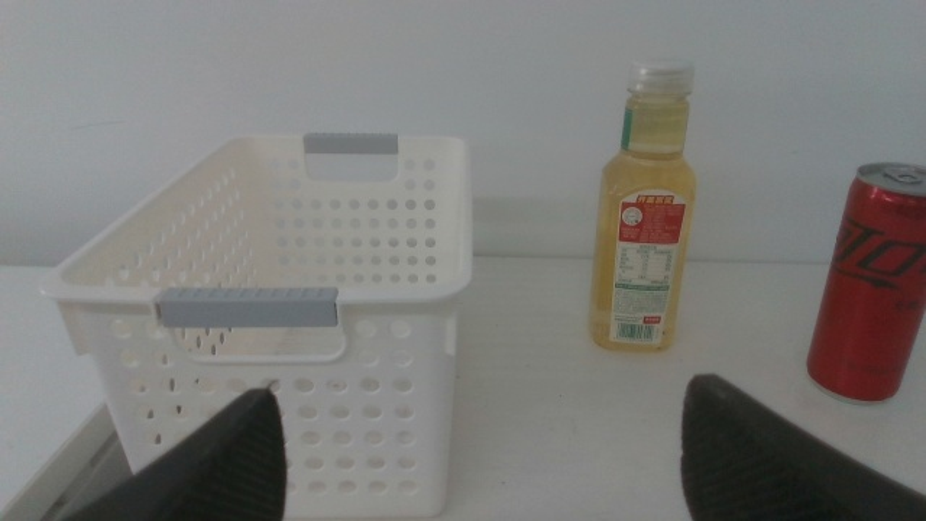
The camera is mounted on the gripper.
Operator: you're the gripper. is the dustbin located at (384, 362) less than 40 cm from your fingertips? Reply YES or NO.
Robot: YES.
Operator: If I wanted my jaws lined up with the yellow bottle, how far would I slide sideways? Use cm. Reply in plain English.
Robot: In the left-right direction, the yellow bottle is displaced from the claw by 11.9 cm right.
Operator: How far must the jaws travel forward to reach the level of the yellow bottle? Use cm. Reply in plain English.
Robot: Along the tool axis, the yellow bottle sits beyond the tool tip by 32.1 cm.
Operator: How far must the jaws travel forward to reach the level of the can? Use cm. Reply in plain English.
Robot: Depth-wise, along the approach, the can lies in front of the fingers by 26.3 cm.
